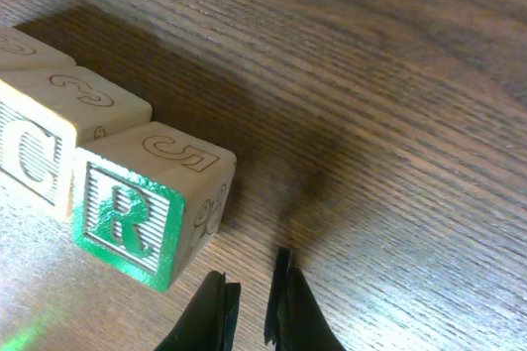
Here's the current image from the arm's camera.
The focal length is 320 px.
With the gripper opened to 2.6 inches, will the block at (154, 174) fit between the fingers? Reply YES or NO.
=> YES
